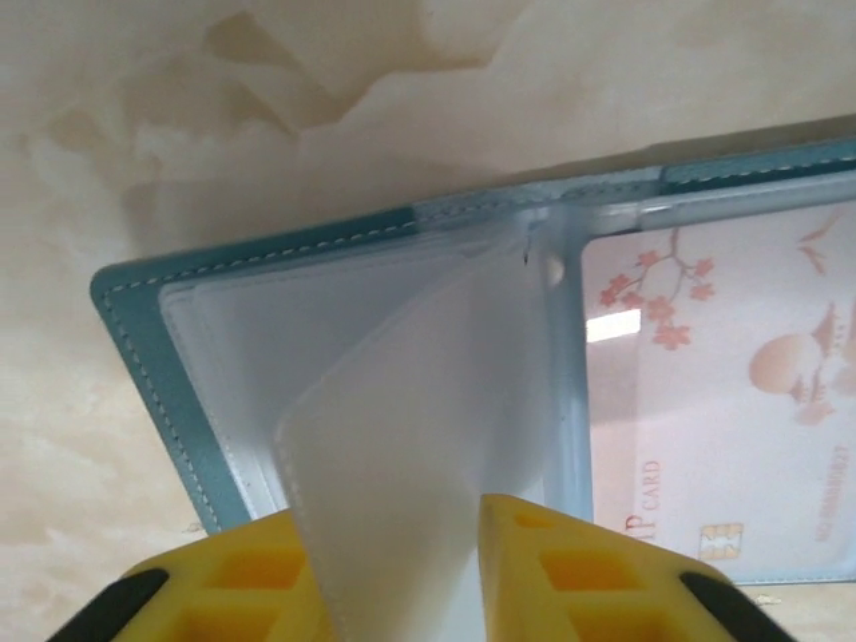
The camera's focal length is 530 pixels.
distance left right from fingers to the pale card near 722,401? I need to move sideways to line up with the pale card near 722,401, and the move is 5.8 cm to the right.
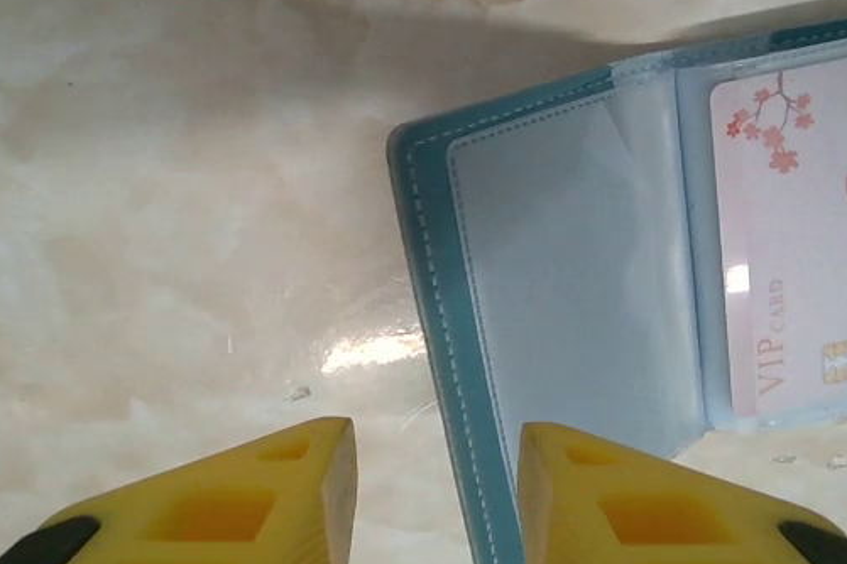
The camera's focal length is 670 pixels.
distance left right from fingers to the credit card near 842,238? I need to move sideways to line up with the credit card near 842,238, and the move is 9.4 cm to the right.
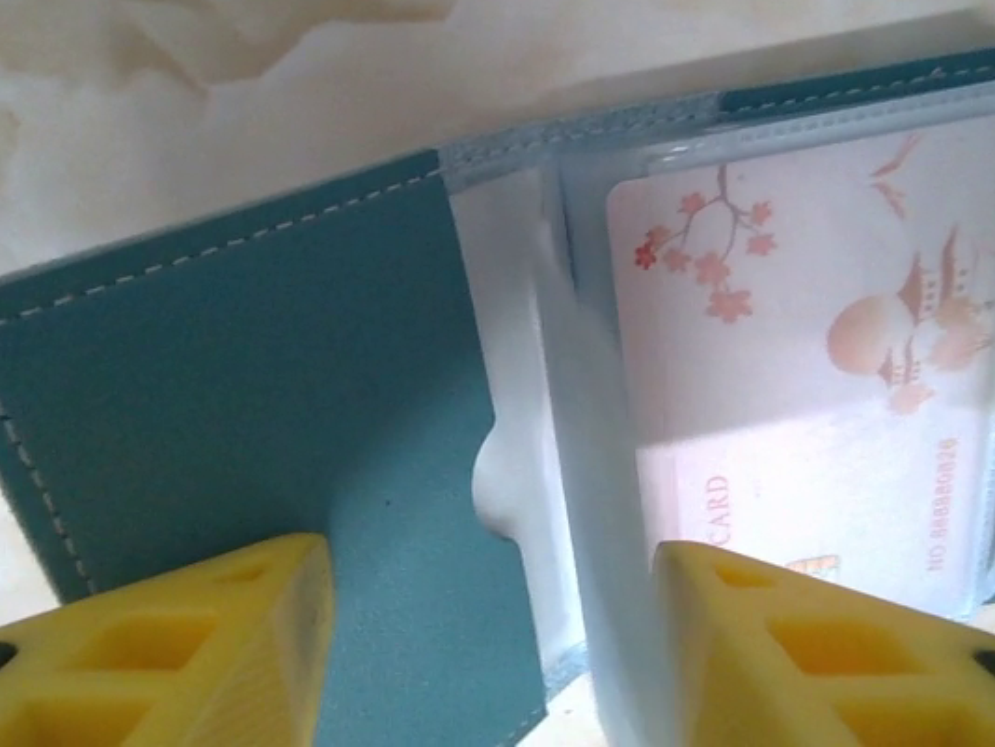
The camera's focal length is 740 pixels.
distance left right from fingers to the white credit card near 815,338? I need to move sideways to line up with the white credit card near 815,338, and the move is 4.6 cm to the right.
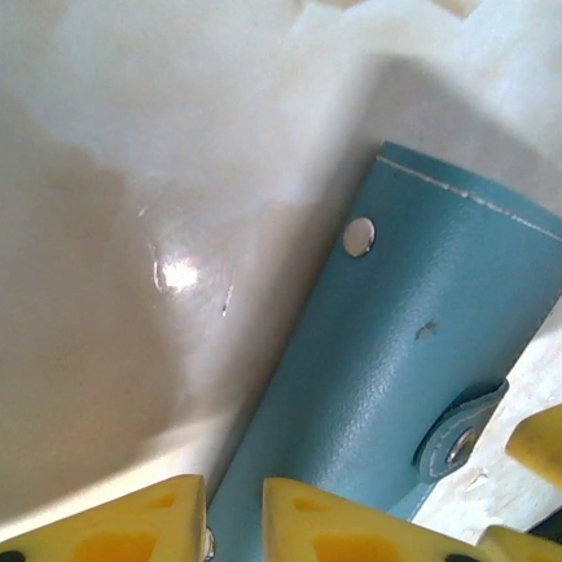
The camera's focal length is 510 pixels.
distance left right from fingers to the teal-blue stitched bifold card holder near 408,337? I need to move sideways to line up with the teal-blue stitched bifold card holder near 408,337, and the move is 2.9 cm to the right.
